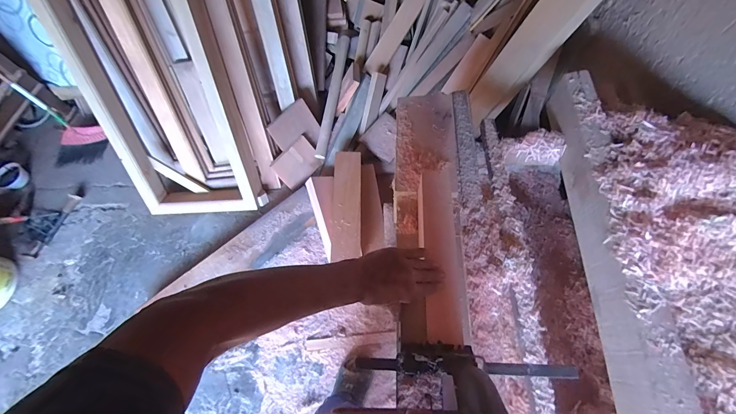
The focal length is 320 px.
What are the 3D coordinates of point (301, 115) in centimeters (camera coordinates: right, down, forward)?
(-29.1, -40.1, 140.9)

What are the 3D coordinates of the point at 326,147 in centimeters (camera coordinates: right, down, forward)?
(-19.1, -27.5, 148.7)

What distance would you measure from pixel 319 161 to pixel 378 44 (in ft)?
2.002

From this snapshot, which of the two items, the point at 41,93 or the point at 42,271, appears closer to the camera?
the point at 42,271

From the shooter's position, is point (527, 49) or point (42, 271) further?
point (42, 271)

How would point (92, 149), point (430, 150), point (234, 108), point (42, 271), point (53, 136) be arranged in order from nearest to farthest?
point (430, 150) < point (234, 108) < point (42, 271) < point (92, 149) < point (53, 136)

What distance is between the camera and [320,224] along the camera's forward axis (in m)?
1.347

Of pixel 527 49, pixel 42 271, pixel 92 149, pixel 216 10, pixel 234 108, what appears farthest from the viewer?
pixel 92 149

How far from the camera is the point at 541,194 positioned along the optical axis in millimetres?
1197

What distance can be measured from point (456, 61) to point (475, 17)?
0.166m

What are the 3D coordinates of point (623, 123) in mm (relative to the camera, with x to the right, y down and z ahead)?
(577, -187, 725)

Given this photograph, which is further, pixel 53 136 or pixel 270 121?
pixel 53 136

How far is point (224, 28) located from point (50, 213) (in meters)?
1.237

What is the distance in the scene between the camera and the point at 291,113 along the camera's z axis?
139.1 cm

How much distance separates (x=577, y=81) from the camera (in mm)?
803

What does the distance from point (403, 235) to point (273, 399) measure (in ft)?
2.907

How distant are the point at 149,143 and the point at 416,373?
153.0 centimetres

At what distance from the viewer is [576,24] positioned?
866mm

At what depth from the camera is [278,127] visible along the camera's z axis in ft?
4.537

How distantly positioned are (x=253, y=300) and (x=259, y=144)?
1.205 m

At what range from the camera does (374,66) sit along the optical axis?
1491mm

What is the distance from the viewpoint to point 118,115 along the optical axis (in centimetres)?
128.8

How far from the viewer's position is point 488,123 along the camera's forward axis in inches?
34.35
